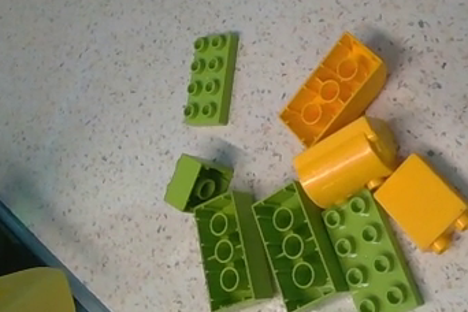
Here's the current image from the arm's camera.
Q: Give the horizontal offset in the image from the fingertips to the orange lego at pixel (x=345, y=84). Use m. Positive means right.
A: +0.023
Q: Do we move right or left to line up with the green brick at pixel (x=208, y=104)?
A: left
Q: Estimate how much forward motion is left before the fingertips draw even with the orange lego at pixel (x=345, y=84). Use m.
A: 0.202
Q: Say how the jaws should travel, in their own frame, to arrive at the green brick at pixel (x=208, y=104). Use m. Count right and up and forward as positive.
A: -0.063, -0.091, +0.249
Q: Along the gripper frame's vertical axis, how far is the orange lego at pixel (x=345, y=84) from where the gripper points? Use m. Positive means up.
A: -0.054
